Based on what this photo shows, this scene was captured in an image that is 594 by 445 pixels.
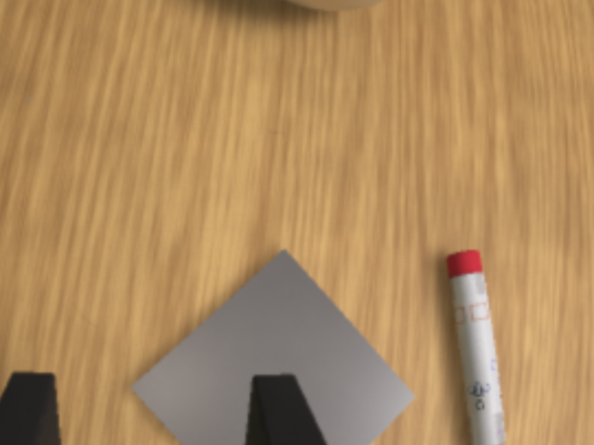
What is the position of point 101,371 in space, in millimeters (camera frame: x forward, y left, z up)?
(230, 72, -56)

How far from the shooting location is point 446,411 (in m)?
0.26

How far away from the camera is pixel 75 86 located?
0.836 feet

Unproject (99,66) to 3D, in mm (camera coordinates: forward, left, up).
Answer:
(260, 81, 66)

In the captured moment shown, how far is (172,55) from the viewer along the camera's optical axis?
269 millimetres

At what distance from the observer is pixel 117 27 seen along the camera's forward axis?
0.874 ft

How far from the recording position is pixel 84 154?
0.25 m

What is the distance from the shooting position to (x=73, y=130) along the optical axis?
0.820 ft

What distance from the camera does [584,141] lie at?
1.037ft

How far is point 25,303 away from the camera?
0.749ft
